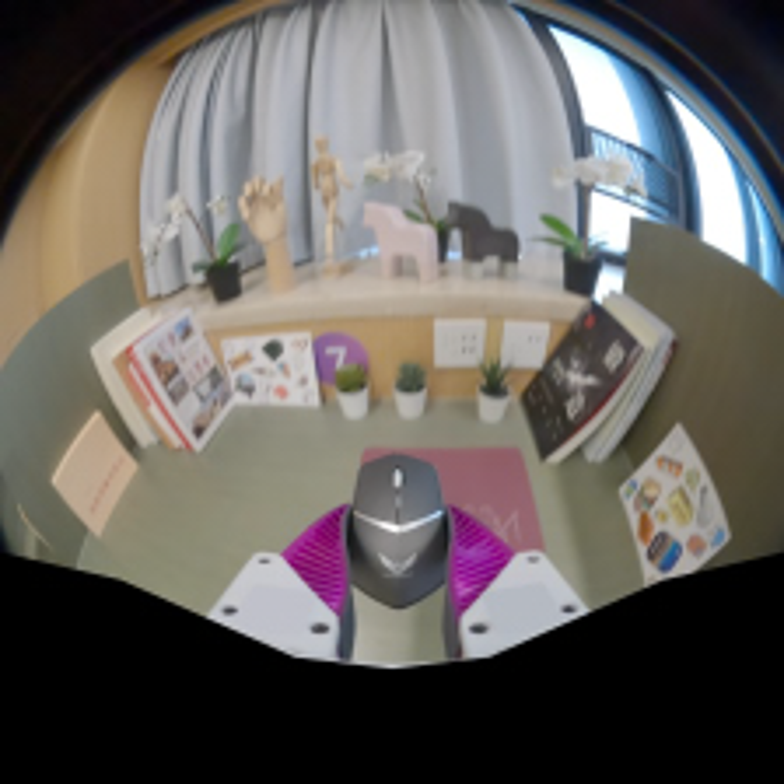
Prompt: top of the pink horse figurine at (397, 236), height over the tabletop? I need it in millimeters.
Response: Around 346 mm.

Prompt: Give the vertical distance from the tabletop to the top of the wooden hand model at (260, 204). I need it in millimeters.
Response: Around 439 mm.

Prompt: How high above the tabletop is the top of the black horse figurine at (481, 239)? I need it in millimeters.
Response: Around 354 mm.

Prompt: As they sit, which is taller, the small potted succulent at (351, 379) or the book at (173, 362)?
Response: The book.

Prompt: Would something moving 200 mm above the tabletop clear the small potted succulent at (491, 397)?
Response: Yes.

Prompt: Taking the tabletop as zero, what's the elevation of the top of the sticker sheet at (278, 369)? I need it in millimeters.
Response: Around 135 mm.

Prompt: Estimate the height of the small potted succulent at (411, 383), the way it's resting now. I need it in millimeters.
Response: Around 93 mm.

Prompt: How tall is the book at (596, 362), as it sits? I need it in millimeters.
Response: Around 206 mm.

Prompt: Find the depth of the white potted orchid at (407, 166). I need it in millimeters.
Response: Around 493 mm.

